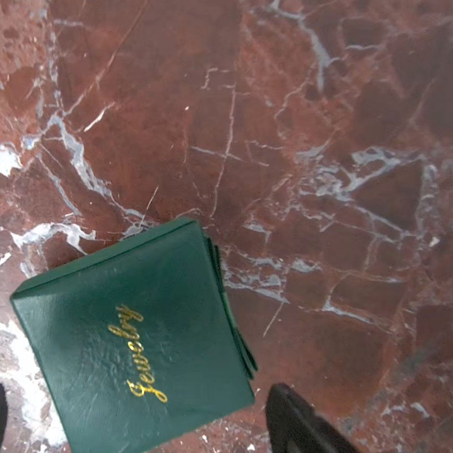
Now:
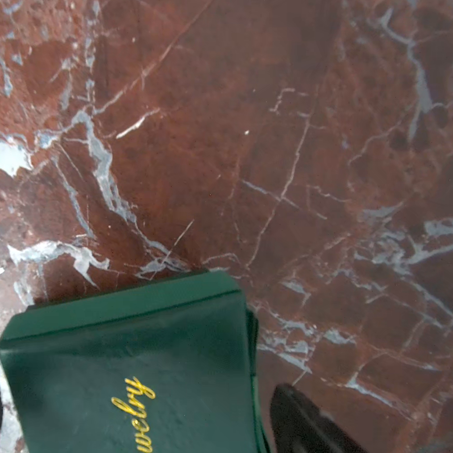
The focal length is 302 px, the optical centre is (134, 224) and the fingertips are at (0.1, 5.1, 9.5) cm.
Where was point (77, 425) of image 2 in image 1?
[84, 355]
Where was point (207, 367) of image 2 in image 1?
[181, 286]
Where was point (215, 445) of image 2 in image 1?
[202, 356]
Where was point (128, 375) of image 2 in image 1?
[117, 303]
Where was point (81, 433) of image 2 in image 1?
[88, 362]
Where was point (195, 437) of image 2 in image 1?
[184, 350]
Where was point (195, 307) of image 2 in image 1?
[162, 239]
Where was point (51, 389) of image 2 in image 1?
[59, 327]
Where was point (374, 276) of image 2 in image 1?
[321, 206]
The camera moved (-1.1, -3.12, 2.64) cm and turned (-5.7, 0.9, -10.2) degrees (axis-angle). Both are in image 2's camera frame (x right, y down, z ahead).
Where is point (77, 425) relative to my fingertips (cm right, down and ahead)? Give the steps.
Match in image 1: (84, 355)
Lens distortion: small
Corrected for the turn = (84, 355) rotated by (5.7, -0.9, 10.2) degrees = (62, 310)
Disparity in y = 310 − 425 = -115 px
Pixels from centre = 310 − 224 = 86 px
Depth = (focal length × move down − pixels from centre × move ahead) ÷ disparity = (302 × (-3.12) − 86 × 2.64) ÷ (-115) = (-942.24 − 227.04) ÷ (-115) = -1169.28 ÷ (-115) = 10.2 cm
Right of the camera ≈ -1.9 cm
Down from the camera ≈ 6.3 cm
From the fingertips = (right, down, depth) − fingertips = (-1.9, 6.3, 10.2) − (0.1, 5.1, 9.5) = (-2.0, 1.2, 0.7) cm
Between the fingers? maybe
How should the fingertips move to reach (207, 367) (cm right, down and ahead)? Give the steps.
Match in image 1: (181, 286)
Lens distortion: small
Corrected for the turn = (181, 286) rotated by (5.7, -0.9, 10.2) degrees = (167, 262)
Disparity in y = 262 − 367 = -105 px
Pixels from centre = 262 − 224 = 38 px
Depth = (focal length × move down − pixels from centre × move ahead) ÷ disparity = (302 × (-3.12) − 38 × 2.64) ÷ (-105) = (-942.24 − 100.32) ÷ (-105) = -1042.56 ÷ (-105) = 9.9 cm
Right of the camera ≈ 2.4 cm
Down from the camera ≈ 4.4 cm
From the fingertips = (right, down, depth) − fingertips = (2.4, 4.4, 9.9) − (0.1, 5.1, 9.5) = (2.3, -0.7, 0.4) cm
Between the fingers? maybe
